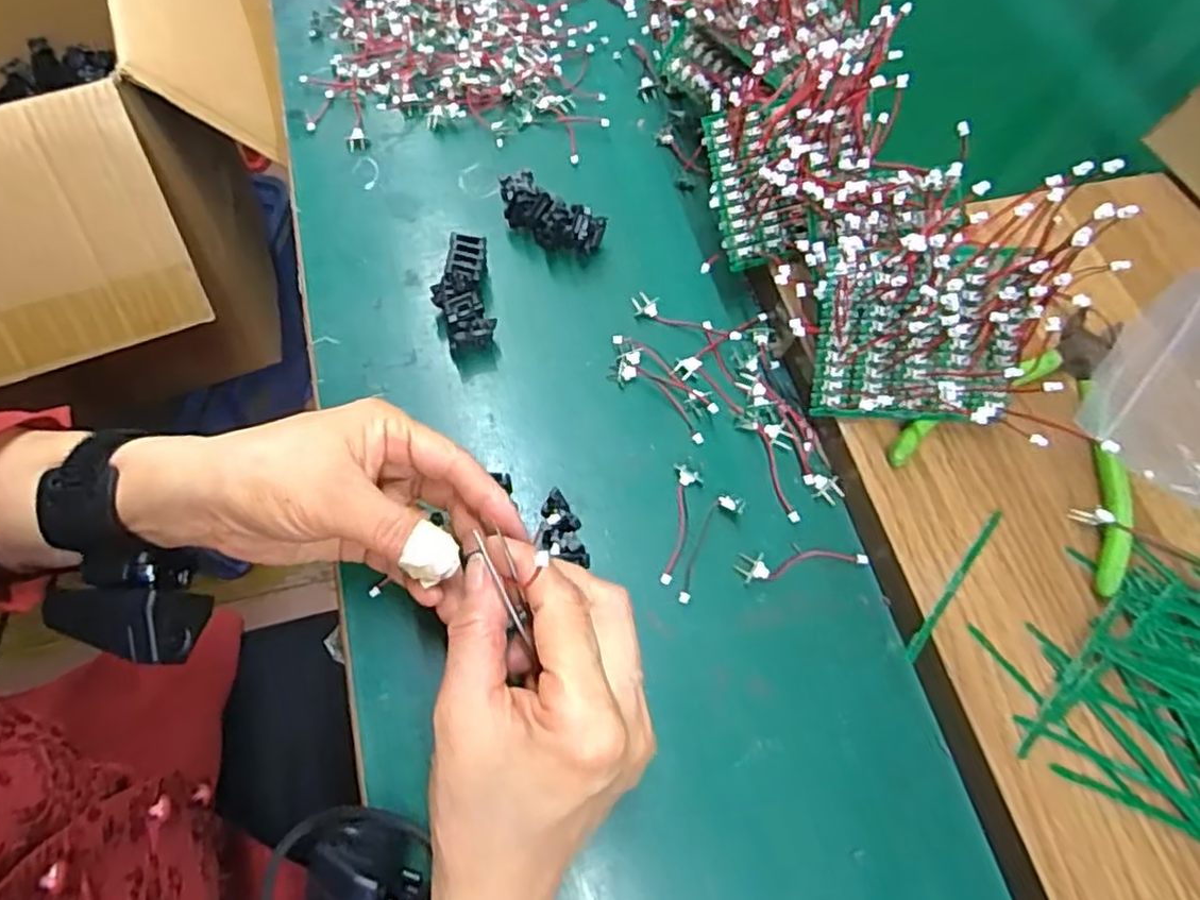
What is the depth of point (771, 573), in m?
0.34
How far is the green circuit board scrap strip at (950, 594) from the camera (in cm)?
32.0
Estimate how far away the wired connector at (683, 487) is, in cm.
35.6
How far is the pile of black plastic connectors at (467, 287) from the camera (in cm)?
40.2
